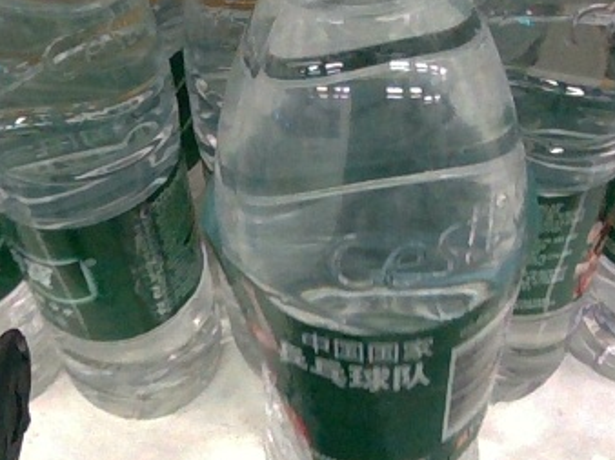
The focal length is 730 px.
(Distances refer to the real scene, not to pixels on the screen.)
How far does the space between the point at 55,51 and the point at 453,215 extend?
0.11 metres

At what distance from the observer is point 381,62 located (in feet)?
0.35

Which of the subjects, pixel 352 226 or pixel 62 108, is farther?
pixel 62 108

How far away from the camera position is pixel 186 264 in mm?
240

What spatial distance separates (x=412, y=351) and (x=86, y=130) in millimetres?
108

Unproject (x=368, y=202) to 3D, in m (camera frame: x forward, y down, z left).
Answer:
(0.116, -0.004, -0.010)

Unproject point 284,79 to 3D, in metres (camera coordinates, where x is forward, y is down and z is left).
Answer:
(0.111, -0.023, 0.004)

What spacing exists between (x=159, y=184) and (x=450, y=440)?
107 millimetres

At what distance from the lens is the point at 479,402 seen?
0.491ft

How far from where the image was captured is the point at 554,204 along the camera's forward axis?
20.0 cm

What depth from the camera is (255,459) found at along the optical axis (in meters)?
0.27

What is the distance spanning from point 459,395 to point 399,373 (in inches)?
0.71

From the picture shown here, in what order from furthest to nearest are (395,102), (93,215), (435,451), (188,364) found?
(188,364) > (93,215) > (435,451) > (395,102)

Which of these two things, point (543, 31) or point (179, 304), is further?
point (179, 304)

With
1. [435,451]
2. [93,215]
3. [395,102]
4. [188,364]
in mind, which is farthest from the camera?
[188,364]

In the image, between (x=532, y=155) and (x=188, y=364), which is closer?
(x=532, y=155)

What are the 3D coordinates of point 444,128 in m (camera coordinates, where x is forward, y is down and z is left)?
(0.113, -0.016, -0.021)

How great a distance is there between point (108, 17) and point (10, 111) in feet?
0.12

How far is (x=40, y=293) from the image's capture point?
228mm

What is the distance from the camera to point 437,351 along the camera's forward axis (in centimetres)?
12.5

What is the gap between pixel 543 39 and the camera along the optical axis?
17.0 cm

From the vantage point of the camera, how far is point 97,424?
0.930ft
